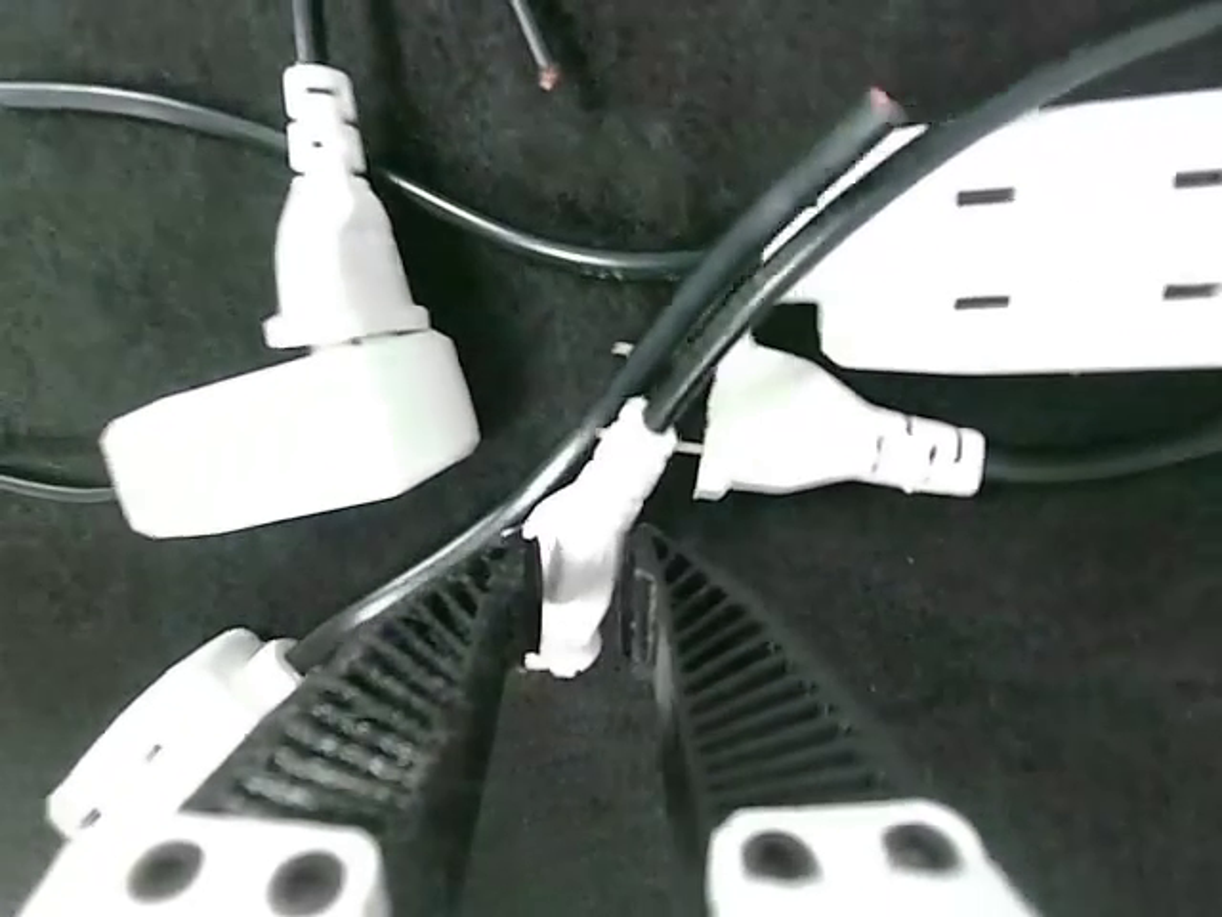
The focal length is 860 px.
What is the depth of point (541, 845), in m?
0.159
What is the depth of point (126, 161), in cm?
15.0
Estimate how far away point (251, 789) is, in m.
0.084
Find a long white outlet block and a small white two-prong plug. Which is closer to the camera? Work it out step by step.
Long white outlet block: at (1072, 218), depth ≈ 9.5 cm
Small white two-prong plug: at (613, 469), depth ≈ 12.2 cm
Compare the depths: 9.5 < 12.2
Answer: long white outlet block
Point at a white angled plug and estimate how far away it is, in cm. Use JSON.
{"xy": [287, 444], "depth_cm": 12.4}
